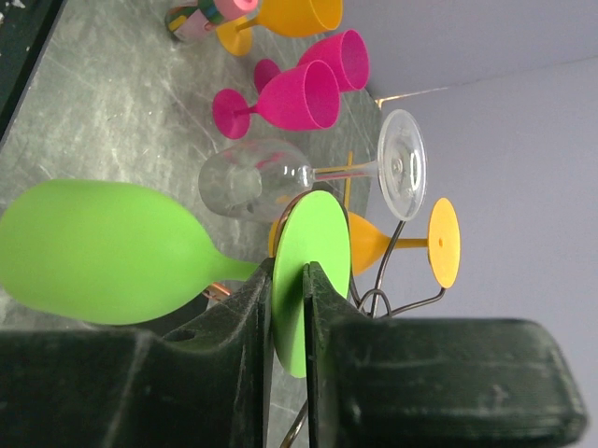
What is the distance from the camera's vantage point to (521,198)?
0.724 metres

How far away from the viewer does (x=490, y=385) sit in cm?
3.4

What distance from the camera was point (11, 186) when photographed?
34.2cm

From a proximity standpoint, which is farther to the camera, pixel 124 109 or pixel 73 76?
pixel 124 109

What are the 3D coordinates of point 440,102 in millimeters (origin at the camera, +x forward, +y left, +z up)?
(893, -329, 291)

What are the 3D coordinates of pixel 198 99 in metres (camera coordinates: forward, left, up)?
(0.508, 0.149, 0.169)

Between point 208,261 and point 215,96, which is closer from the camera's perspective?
point 208,261

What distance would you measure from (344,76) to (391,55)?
391 millimetres

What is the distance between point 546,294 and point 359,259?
1.642 ft

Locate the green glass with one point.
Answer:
(103, 252)

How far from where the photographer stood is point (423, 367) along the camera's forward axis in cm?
3.5

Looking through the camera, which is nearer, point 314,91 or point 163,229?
point 163,229

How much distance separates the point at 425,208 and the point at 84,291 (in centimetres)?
76.9

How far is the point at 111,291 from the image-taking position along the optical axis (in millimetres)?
163

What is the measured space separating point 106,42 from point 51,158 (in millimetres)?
146

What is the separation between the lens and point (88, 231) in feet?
0.538

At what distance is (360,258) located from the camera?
1.119ft

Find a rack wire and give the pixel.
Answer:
[378,279]

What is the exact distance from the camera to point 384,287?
0.832 m
